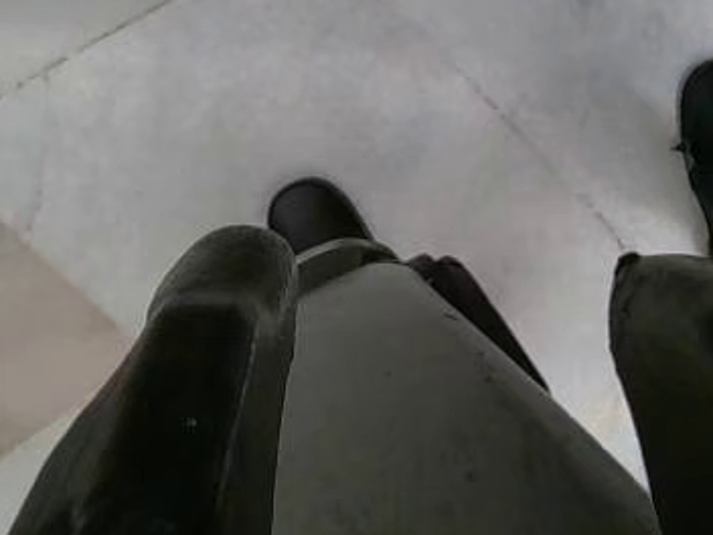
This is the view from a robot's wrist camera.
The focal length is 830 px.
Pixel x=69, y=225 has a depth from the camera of 623 millimeters.
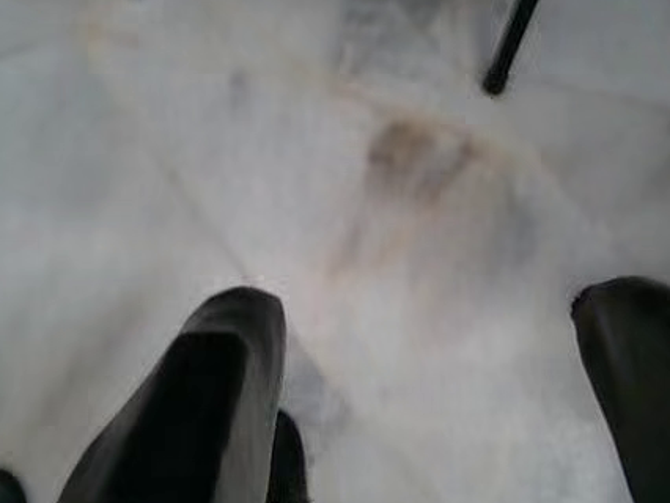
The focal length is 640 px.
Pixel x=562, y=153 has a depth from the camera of 688 millimeters.
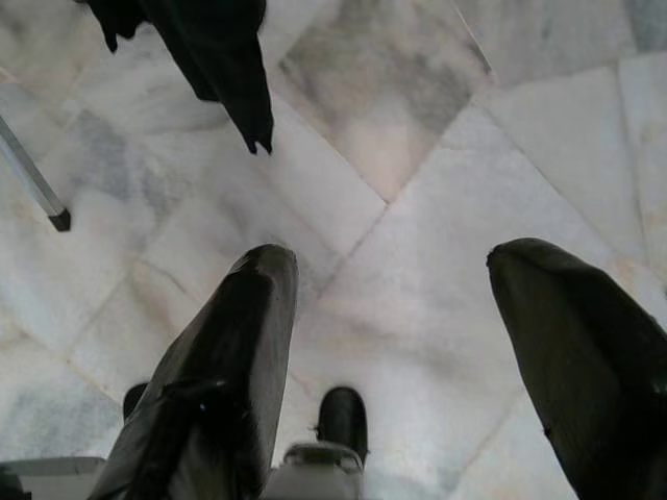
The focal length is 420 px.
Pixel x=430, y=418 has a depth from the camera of 620 millimeters.
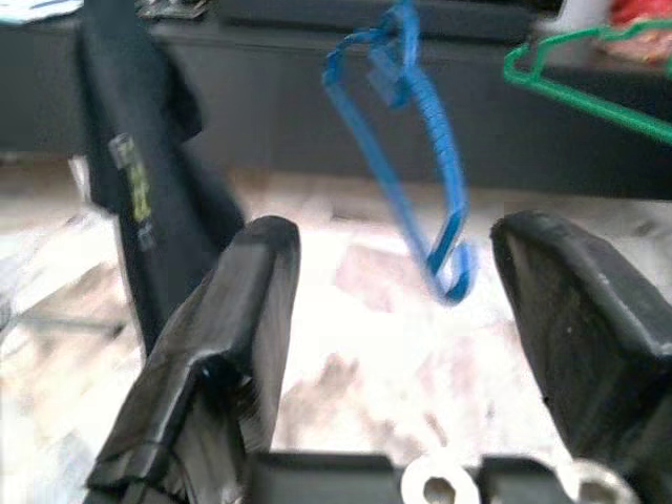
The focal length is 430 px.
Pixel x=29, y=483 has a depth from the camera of 766 millimeters.
